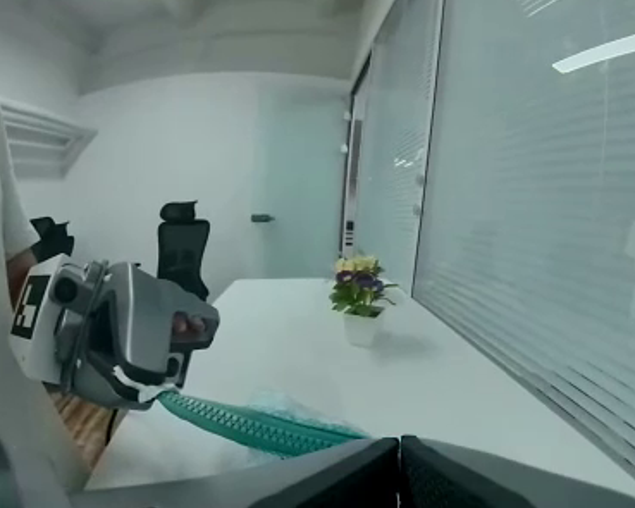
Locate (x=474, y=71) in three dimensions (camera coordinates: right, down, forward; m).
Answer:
(0.342, -0.476, 0.528)

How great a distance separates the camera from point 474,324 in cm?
49.2

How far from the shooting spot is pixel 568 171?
0.278 m

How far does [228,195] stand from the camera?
2.630 m

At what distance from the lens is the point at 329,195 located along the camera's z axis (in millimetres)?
2663

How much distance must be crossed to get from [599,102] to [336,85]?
2739 millimetres

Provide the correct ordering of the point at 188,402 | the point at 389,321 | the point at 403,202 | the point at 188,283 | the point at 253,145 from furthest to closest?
the point at 253,145 > the point at 188,283 > the point at 403,202 > the point at 389,321 > the point at 188,402

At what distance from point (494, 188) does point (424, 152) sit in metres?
0.356

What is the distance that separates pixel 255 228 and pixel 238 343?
225.5 centimetres

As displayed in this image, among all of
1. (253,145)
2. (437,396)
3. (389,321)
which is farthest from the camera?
(253,145)

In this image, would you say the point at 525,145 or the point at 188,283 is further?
the point at 188,283

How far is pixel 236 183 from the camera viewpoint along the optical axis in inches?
103.13

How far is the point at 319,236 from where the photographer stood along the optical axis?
2.711 meters

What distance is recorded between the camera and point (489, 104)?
0.472 meters

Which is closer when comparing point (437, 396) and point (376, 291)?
point (437, 396)

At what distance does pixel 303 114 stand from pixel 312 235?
1.177 m

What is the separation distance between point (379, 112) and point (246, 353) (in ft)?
4.451

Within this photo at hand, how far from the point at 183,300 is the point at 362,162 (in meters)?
1.674

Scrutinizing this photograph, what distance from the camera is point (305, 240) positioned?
2.713 m

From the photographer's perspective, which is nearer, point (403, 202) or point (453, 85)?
point (453, 85)

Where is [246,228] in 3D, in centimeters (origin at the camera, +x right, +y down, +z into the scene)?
(-68.5, -25.7, 267.1)

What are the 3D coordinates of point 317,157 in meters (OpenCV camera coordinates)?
(-0.025, -0.937, 2.613)

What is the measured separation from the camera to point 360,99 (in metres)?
2.388
